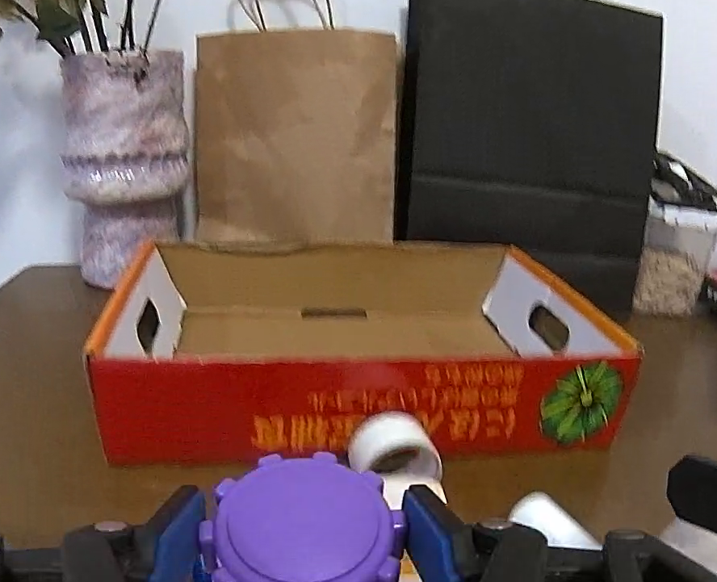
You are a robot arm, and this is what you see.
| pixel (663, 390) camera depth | 461mm. |
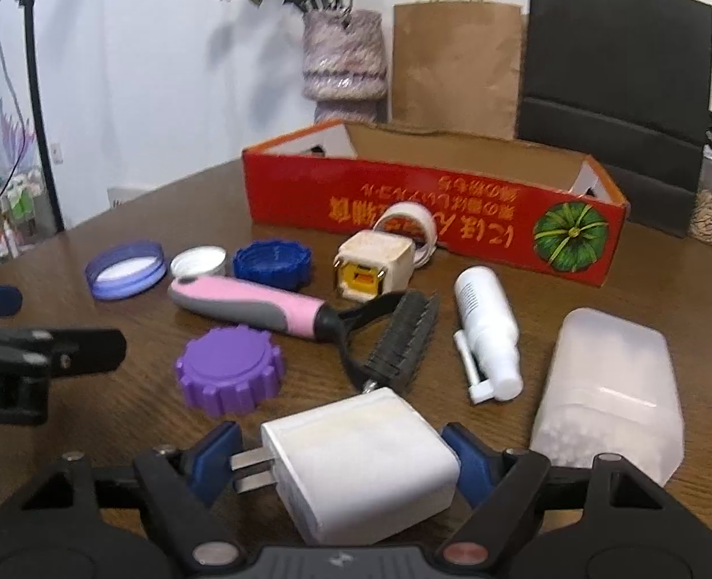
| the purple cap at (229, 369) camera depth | 190mm. |
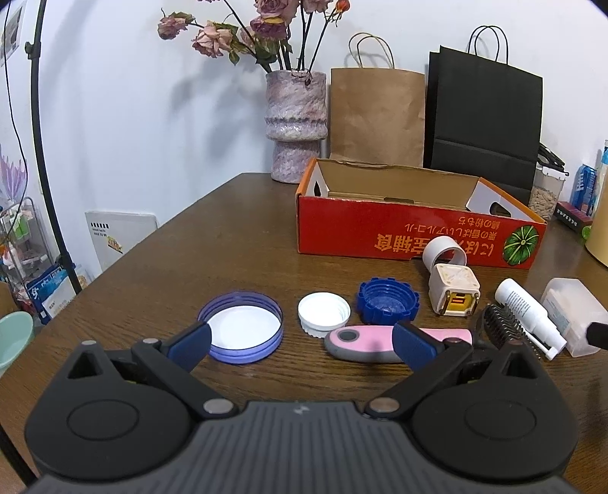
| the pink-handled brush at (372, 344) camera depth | 186mm. |
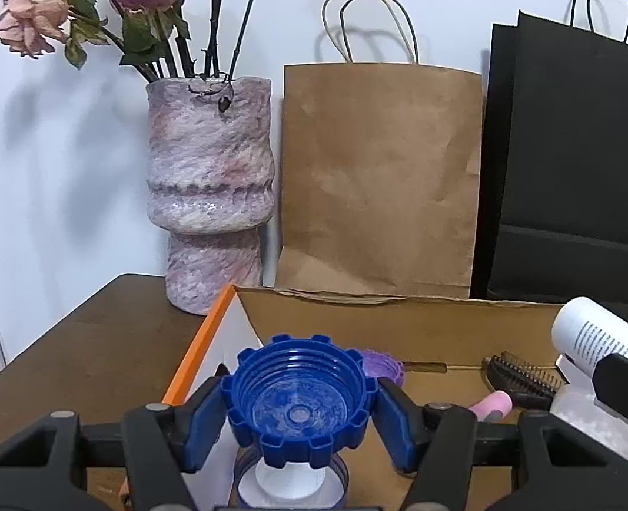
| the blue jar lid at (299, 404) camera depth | 143mm. |
